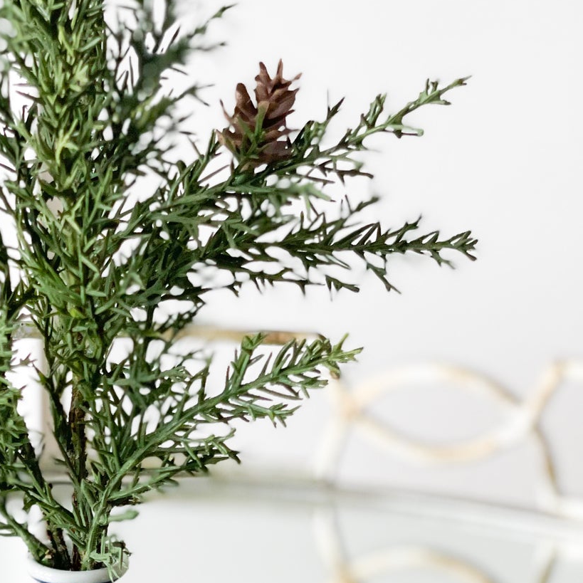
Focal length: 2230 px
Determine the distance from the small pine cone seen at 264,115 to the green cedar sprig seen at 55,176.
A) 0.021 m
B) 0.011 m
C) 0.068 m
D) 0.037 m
C)
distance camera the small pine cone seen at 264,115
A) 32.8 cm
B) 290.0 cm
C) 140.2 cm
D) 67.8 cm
D)
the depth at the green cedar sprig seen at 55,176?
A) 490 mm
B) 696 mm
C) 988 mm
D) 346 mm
B)
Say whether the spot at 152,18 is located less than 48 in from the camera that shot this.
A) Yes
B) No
A)
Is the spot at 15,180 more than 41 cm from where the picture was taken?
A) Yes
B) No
A)
